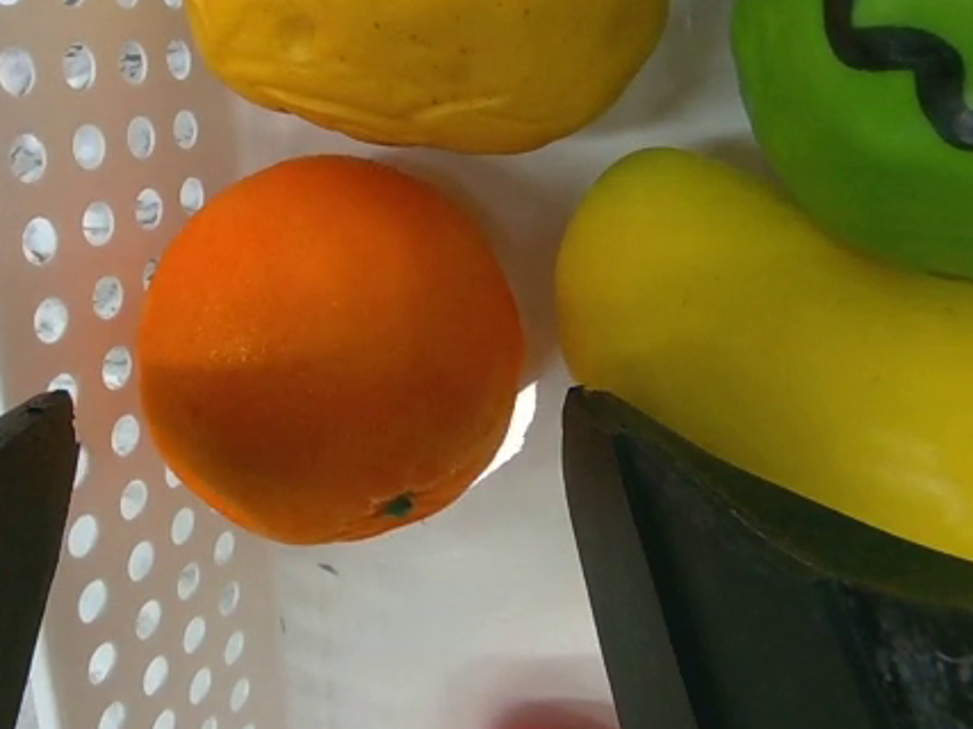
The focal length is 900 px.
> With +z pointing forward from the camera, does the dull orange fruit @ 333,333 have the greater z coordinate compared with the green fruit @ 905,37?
yes
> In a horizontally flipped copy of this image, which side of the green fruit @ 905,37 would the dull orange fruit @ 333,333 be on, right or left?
right
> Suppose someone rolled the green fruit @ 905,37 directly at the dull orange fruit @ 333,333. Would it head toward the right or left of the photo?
left
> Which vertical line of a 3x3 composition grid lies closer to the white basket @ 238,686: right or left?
left
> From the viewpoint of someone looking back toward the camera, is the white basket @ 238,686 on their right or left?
right
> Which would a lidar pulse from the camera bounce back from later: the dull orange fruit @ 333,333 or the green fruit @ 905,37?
the dull orange fruit
